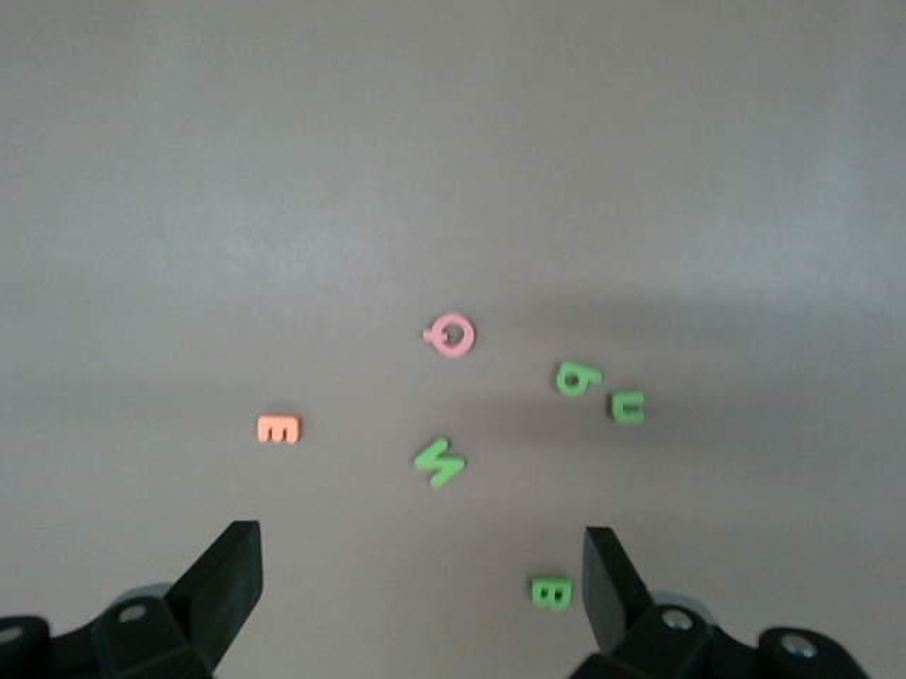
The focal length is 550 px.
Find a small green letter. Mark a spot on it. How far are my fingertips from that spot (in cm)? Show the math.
Where the fingertips would meet: at (423, 552), depth ≈ 16.4 cm
Small green letter: at (574, 378), depth ≈ 43.5 cm
Forward = object depth - fingertip depth = 43.5 - 16.4 = 27.1 cm
Right of the fingertips ≈ 10.3 cm
Down from the fingertips ≈ -3.6 cm
Total distance = sqrt(forward^2 + right^2 + down^2) = sqrt(27.1^2 + 10.3^2 + (-3.6)^2) = 29.2 cm
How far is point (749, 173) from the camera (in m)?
0.415
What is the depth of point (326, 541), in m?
0.457
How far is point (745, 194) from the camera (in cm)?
41.7
